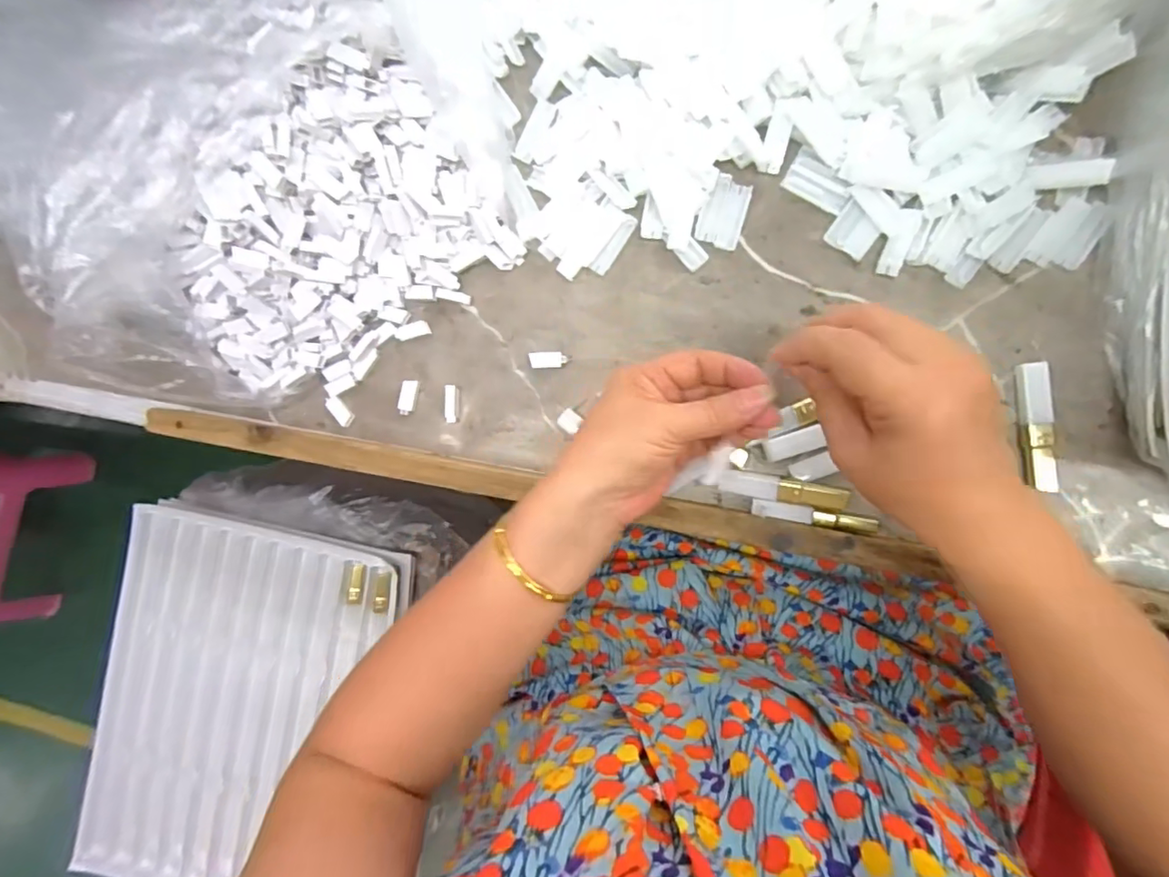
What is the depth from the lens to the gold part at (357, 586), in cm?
58.5
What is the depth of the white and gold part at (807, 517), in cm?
34.4
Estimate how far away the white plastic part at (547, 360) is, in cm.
38.6
